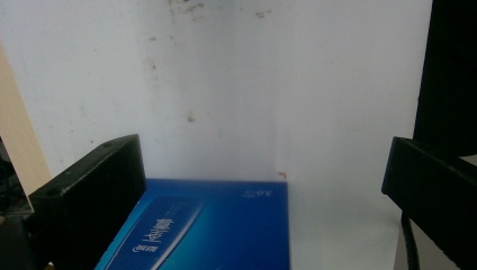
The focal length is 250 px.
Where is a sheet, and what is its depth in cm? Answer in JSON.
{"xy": [236, 84], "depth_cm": 28.5}
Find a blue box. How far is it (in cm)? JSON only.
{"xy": [208, 224], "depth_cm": 24.5}
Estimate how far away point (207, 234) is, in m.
0.231
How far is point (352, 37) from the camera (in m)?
0.249
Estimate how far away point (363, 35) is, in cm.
24.7
